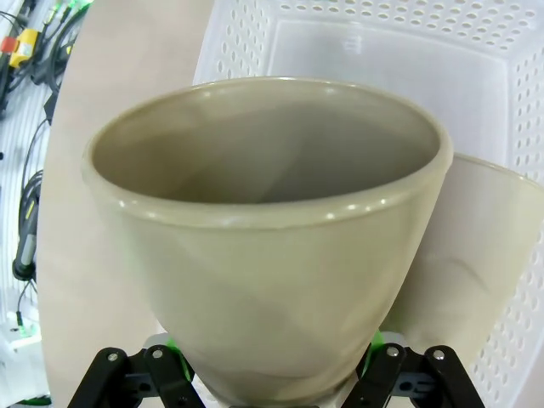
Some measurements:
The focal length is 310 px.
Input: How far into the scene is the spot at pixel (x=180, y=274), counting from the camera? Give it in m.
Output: 0.054 metres.
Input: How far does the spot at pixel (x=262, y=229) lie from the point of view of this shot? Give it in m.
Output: 0.045 metres.
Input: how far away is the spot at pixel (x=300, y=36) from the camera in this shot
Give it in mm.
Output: 214 millimetres.
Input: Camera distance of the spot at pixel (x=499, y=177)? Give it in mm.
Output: 110 millimetres.
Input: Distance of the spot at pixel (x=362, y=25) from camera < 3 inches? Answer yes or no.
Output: No.
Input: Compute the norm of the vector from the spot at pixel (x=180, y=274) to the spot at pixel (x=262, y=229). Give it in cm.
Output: 2.0 centimetres.
